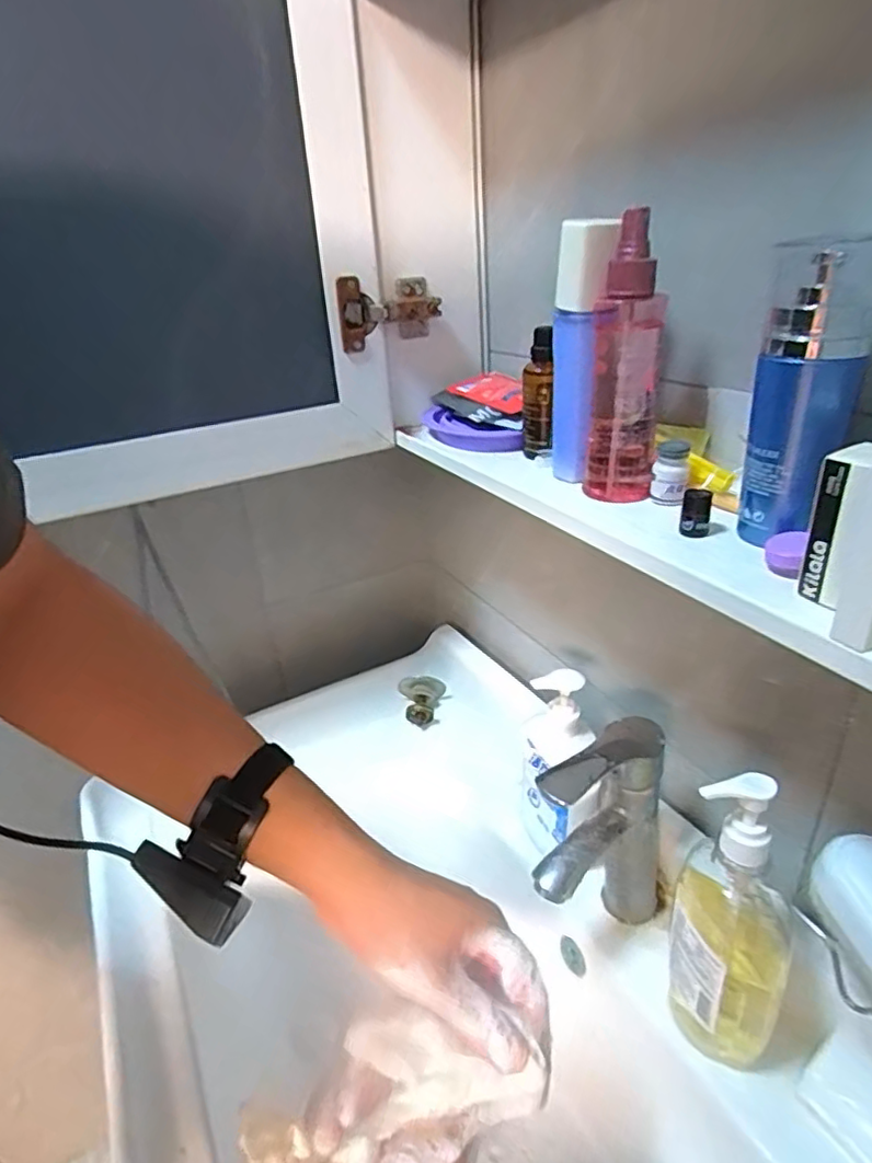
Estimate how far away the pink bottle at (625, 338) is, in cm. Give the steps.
Edge pixels: (640, 207), (615, 504)
Actual size: about 18.0 cm
Size in pixels = sqrt((640 - 615)^2 + (504 - 207)^2) = 298 px
Focal length: about 640 px
Distance = focal length * actual size / size in pixels = 640 * 18.0 / 298 = 38.7 cm
